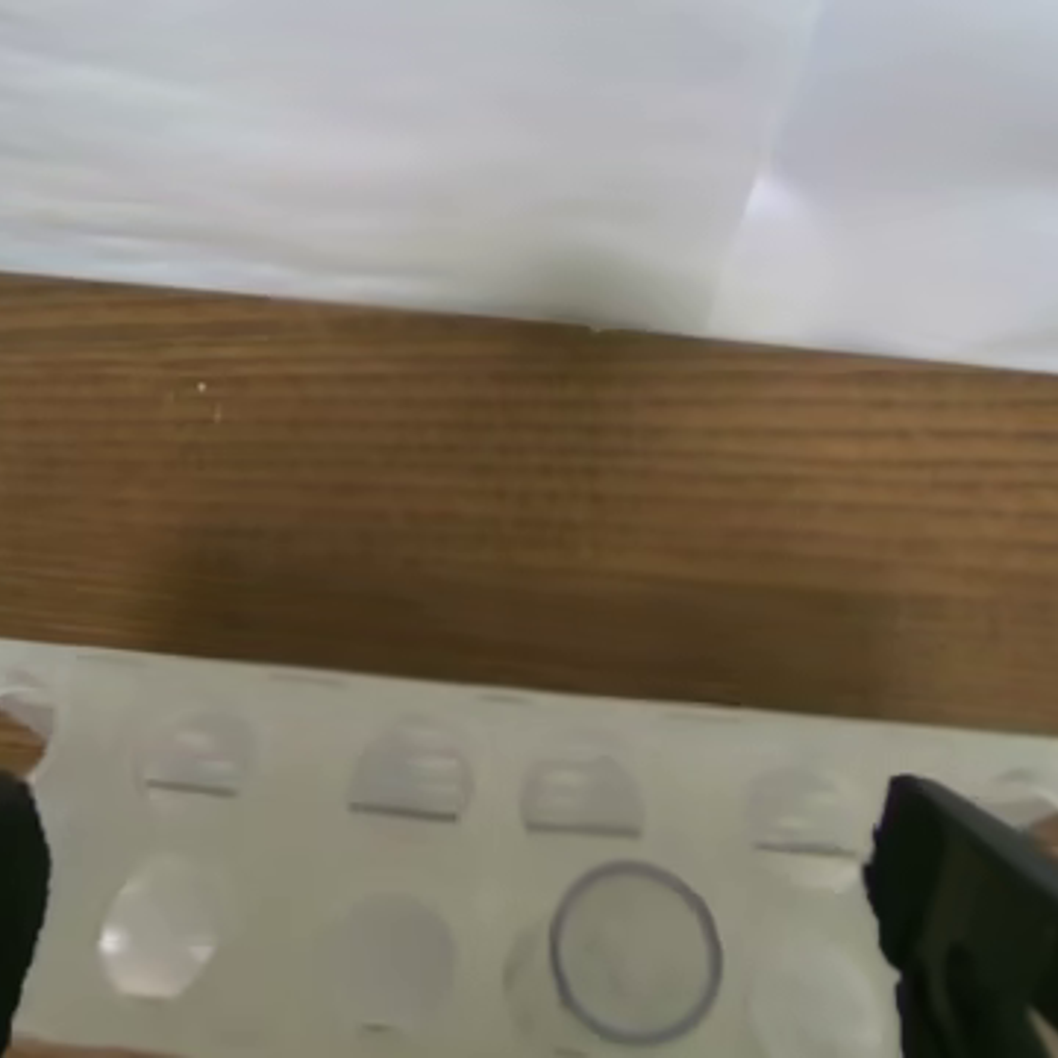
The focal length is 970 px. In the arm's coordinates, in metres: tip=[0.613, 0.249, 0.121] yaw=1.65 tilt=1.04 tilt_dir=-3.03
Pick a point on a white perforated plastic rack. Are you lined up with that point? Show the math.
White perforated plastic rack: at (389, 865)
Where the gripper would land if it went straight down: (468, 908)
Gap right in the picture ≈ -0.012 m
Gap up in the picture ≈ 0.006 m
Picture right, in the arm's axes = (cos(yaw), sin(yaw)) = (cos(1.65), sin(1.65)) = (-0.079, 0.997)
Picture up, in the arm's axes = (-sin(yaw), cos(yaw)) = (-0.997, -0.079)
Move = gap right × picture right + gap up × picture up = -0.012 × (-0.079, 0.997) + 0.006 × (-0.997, -0.079) = (-0.005, -0.012) m
New position = tip + move = (0.613, 0.249) + (-0.005, -0.012) = (0.608, 0.237) m
Length of the move = √((-0.005)² + (-0.012)²) = 0.013 m
Lined up (within 0.02 m)? 0.013 < 0.02, so yes
